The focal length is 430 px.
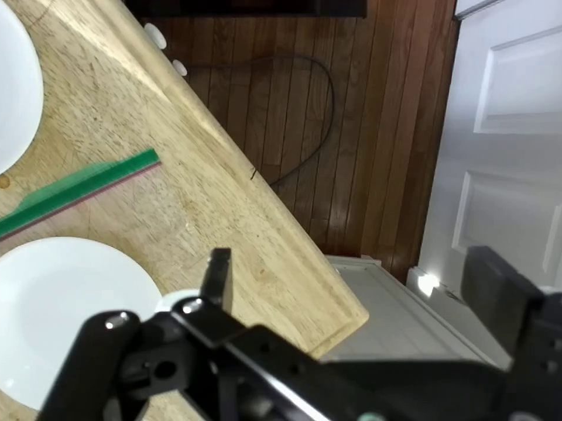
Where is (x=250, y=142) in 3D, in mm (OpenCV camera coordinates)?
(-100, -218, 1381)

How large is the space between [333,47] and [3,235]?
1.19 m

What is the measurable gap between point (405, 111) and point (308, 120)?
325 millimetres

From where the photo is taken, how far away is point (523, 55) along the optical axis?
112.0 cm

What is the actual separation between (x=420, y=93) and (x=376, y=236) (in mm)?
496

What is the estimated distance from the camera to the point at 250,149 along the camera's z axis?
1.39 m

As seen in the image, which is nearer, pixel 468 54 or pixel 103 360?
pixel 103 360

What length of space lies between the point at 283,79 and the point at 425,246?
758 millimetres

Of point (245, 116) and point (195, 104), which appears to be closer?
point (195, 104)

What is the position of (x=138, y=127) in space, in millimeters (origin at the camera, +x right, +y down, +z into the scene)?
(-126, -74, 376)

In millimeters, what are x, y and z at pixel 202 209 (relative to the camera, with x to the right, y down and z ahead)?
(-73, -1, 395)

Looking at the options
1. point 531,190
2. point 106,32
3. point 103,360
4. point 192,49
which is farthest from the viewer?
point 192,49

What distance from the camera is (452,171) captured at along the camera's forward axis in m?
1.40

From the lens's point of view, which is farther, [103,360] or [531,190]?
[531,190]

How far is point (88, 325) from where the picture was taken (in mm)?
105

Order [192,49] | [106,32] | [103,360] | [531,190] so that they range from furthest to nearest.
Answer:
[192,49] → [531,190] → [106,32] → [103,360]

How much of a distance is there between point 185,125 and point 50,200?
0.14 meters

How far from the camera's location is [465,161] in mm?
1336

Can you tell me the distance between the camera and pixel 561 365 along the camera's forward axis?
0.285 ft

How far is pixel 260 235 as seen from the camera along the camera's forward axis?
1.332ft

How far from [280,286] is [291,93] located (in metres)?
1.05

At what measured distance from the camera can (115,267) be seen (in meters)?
0.38

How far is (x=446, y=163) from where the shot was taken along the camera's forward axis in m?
1.44
